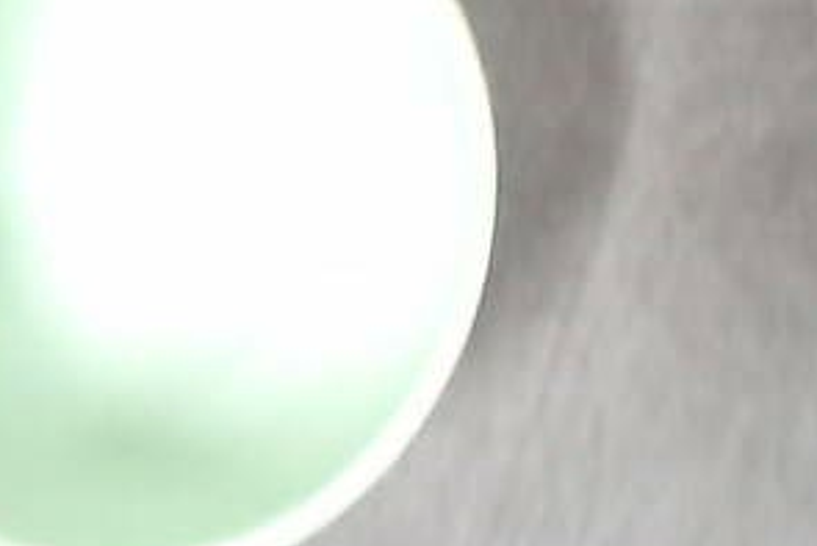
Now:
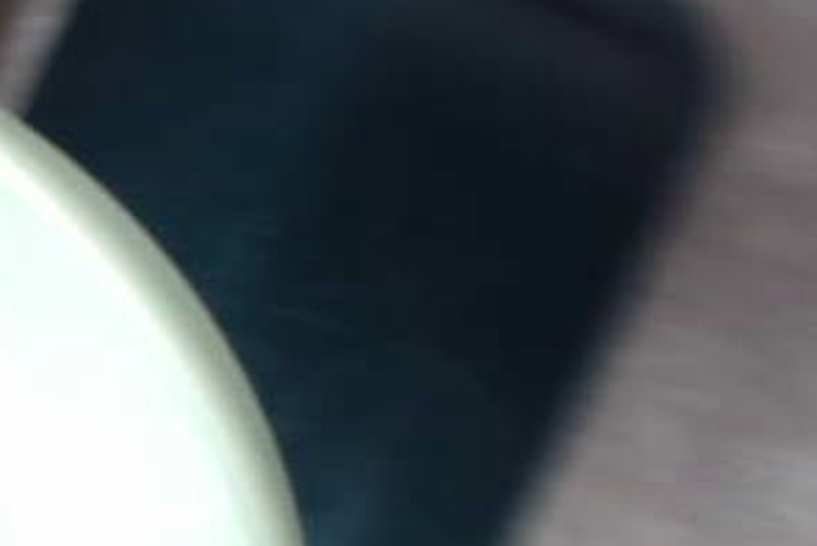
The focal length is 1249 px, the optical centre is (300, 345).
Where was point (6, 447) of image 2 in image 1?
out of view
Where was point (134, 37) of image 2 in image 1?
out of view
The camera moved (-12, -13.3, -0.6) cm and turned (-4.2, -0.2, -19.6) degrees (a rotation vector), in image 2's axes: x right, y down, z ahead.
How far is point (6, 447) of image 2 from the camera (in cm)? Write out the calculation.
Match in image 1: out of view, so can't triangulate
Depth ~ 16.1 cm
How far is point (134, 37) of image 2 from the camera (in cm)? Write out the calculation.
Match in image 1: out of view, so can't triangulate
Depth ~ 32.3 cm
